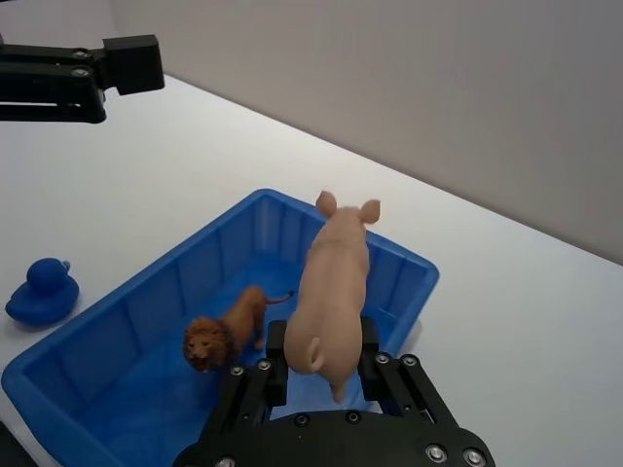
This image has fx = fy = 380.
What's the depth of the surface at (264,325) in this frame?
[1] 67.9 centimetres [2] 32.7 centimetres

2

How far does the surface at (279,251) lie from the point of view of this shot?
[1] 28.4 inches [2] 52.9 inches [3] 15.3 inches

3

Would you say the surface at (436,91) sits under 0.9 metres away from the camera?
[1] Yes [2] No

1

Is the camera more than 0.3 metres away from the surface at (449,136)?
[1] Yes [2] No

1

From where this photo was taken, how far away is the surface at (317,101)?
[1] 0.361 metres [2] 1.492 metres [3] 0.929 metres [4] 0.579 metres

4

